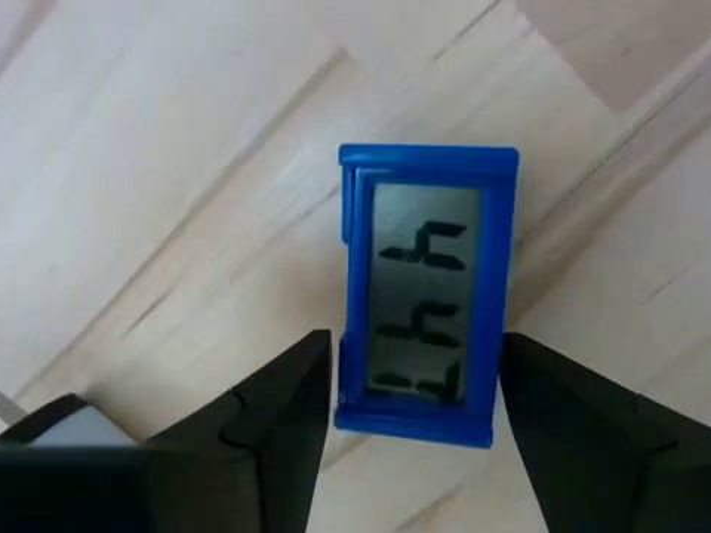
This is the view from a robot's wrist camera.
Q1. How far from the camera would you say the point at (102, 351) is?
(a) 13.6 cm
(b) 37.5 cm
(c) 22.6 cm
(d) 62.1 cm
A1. (a)

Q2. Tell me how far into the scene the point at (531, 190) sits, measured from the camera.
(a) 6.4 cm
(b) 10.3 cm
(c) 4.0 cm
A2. (b)

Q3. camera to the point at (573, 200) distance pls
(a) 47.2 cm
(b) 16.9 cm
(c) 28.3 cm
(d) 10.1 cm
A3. (d)

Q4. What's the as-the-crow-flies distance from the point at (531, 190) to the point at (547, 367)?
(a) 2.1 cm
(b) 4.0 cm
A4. (b)

